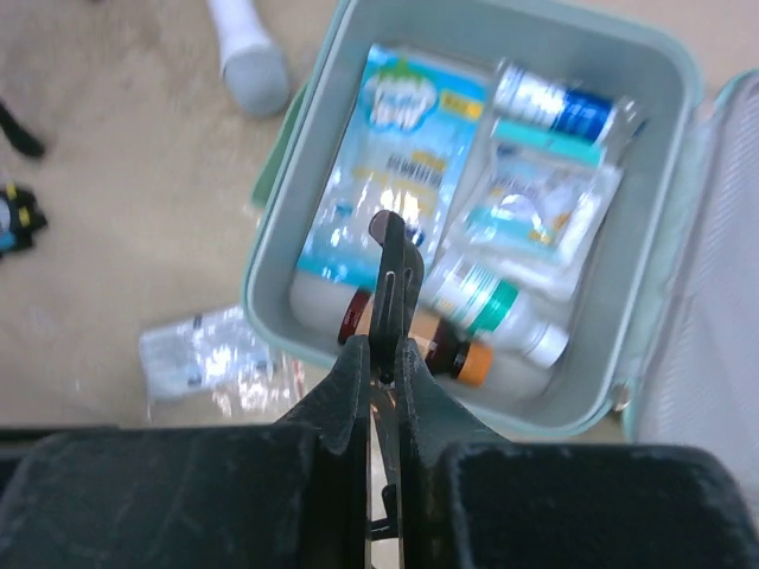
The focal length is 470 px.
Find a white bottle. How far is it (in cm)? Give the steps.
Location: (480, 302)
Edge pixels: (431, 273), (562, 352)
Size in the image = √((562 - 431)² + (352 - 273)²) = 153 px
True size ≈ 9.9 cm
Distance from the camera = focal length × true size / size in the image = 470 × 9.9 / 153 = 30.4 cm
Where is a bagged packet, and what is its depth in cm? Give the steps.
Location: (418, 112)
Edge pixels: (337, 155), (452, 194)
Size in the image = √((452 - 337)² + (194 - 155)²) = 121 px
True size ≈ 8.9 cm
Distance from the camera = focal length × true size / size in the image = 470 × 8.9 / 121 = 34.6 cm
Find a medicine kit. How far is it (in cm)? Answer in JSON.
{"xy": [642, 285], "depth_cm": 26.6}
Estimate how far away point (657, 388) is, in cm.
25.0
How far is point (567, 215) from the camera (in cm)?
31.0
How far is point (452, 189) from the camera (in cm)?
34.2
